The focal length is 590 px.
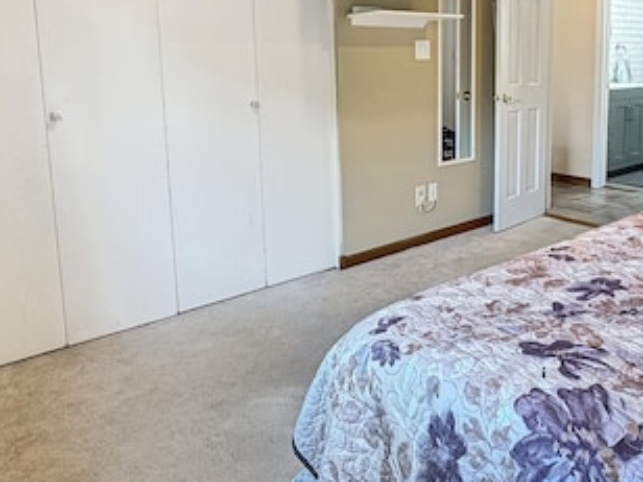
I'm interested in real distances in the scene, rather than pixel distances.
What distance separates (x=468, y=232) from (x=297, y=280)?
4.32 ft

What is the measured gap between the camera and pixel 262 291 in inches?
136

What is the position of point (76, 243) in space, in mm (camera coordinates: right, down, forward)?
(-1027, -26, 2941)

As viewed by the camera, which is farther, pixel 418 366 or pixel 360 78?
pixel 360 78

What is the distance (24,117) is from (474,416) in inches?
93.7

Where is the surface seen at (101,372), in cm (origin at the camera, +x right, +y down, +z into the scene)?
(-84, 50, 278)

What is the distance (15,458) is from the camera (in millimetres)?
2275

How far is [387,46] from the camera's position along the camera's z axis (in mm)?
3459

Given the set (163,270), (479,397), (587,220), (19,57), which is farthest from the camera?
(587,220)

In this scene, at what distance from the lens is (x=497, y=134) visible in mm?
3874

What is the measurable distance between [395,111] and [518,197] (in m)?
1.23

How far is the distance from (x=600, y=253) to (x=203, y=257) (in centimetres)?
222

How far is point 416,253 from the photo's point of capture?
381 cm

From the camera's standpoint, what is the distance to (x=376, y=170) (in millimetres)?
3646

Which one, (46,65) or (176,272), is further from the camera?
(176,272)

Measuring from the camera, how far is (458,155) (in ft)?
13.2

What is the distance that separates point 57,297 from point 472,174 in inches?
101

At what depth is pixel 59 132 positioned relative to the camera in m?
2.78

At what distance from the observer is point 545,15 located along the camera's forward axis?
3.95m

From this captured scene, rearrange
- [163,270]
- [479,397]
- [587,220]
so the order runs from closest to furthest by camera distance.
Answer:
[479,397]
[163,270]
[587,220]

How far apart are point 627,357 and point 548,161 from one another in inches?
144

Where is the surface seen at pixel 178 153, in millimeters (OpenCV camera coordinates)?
(-657, -446, 3055)

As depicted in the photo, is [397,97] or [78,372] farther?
[397,97]
